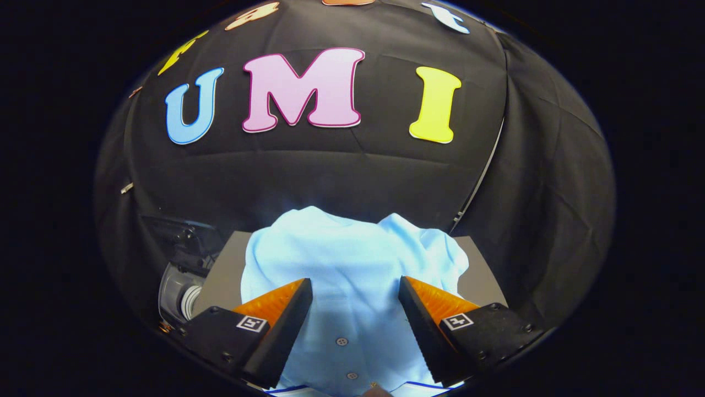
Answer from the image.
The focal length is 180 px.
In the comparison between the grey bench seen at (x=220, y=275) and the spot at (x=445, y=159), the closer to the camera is the grey bench seen at (x=220, y=275).
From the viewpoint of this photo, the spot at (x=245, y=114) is 0.38 m away.
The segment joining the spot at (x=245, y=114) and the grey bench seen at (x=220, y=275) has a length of 0.48 m.
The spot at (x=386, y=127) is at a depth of 0.46 m.
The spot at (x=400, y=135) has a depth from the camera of 0.48 m.
